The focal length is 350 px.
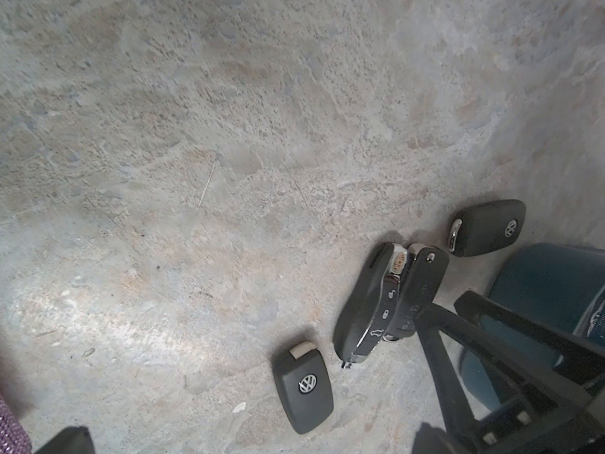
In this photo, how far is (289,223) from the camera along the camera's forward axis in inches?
7.46

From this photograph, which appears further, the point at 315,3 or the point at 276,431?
the point at 276,431

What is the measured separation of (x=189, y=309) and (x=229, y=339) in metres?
0.032

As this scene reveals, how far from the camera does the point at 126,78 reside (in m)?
0.128

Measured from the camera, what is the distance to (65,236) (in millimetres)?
131

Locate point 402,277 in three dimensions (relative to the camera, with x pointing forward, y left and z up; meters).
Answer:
(0.235, -0.063, -0.031)

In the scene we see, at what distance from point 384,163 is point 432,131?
0.038 m

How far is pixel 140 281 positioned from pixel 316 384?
0.408 feet

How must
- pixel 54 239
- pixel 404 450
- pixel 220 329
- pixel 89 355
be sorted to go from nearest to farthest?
pixel 54 239 < pixel 89 355 < pixel 220 329 < pixel 404 450

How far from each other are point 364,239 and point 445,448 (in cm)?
14.7

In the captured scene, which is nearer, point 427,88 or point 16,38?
point 16,38

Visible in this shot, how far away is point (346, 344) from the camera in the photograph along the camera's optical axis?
224mm

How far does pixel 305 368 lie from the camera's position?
0.208 m

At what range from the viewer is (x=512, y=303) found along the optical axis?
30.1 centimetres

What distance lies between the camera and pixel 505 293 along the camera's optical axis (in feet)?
1.009

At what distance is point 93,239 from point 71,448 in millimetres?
84

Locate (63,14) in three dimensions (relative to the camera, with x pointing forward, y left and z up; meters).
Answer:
(0.112, 0.082, 0.068)

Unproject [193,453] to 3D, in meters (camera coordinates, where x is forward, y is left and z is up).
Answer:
(0.202, 0.067, -0.131)

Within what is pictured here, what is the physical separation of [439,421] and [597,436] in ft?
0.689

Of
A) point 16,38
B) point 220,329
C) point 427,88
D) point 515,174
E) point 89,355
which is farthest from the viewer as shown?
point 515,174

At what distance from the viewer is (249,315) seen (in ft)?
0.635

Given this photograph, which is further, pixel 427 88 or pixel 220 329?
pixel 427 88

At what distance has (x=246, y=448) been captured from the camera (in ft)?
0.737
